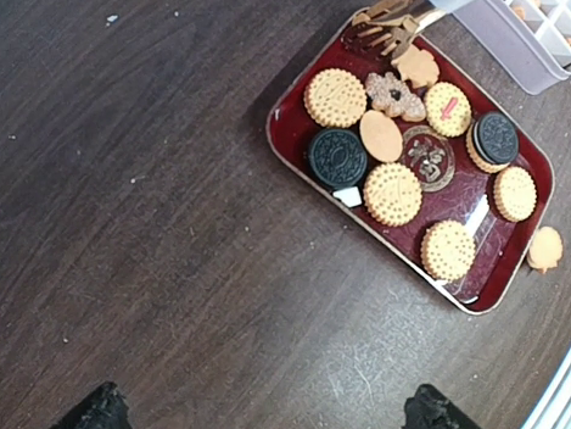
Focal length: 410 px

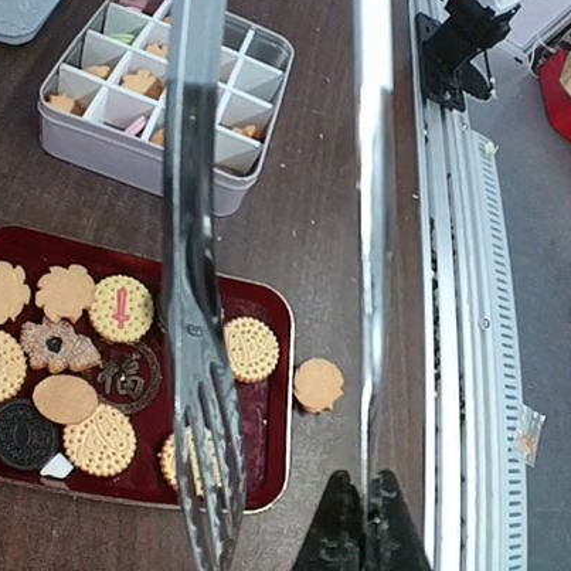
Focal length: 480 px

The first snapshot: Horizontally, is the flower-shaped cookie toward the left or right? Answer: Right.
